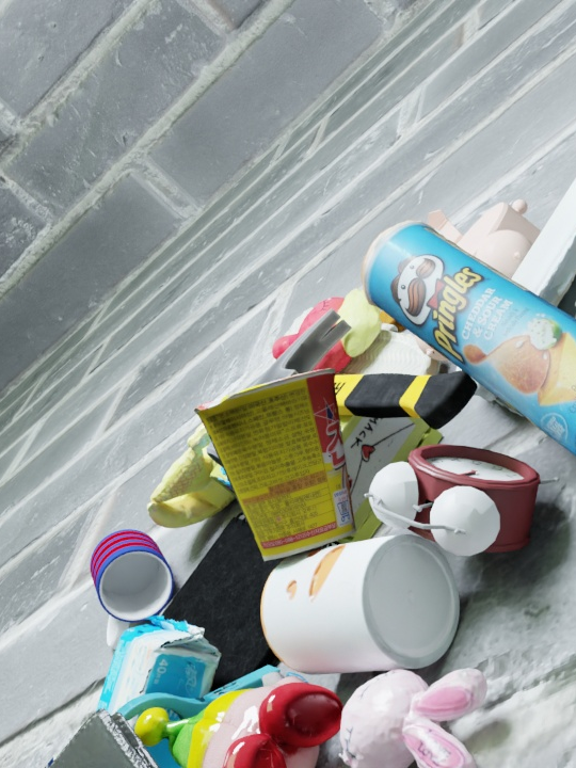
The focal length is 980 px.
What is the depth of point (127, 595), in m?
0.962
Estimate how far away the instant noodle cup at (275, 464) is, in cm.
66.8
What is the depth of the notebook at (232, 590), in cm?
84.0
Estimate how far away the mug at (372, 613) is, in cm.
62.4
